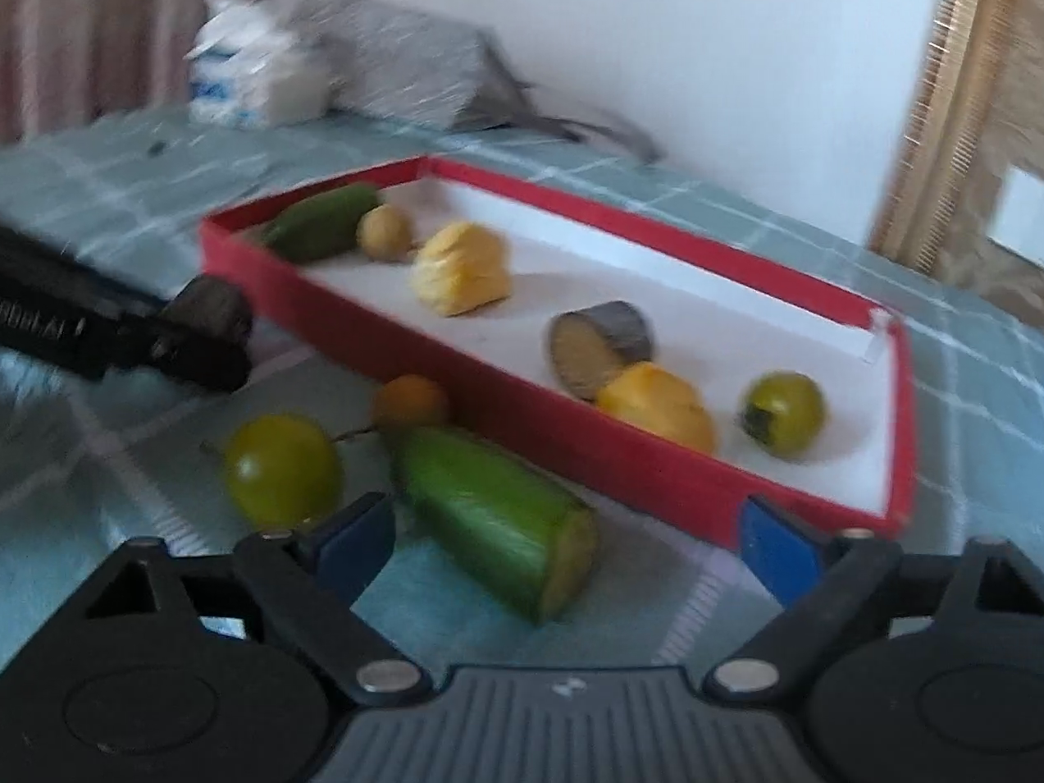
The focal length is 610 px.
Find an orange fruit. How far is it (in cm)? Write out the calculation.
Pixel: (412, 401)
Edge pixels: (373, 401), (449, 401)
Size in pixels = 449 - 373 = 76 px
Physical size: about 2.5 cm
Distance from the camera = focal length * physical size / size in pixels = 610 * 2.5 / 76 = 20.1 cm
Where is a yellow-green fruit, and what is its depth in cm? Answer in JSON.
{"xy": [283, 468], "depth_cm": 14.7}
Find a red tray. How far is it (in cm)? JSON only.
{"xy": [652, 464], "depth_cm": 18.4}
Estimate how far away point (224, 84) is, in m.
0.525
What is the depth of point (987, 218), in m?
0.554
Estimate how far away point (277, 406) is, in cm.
20.8
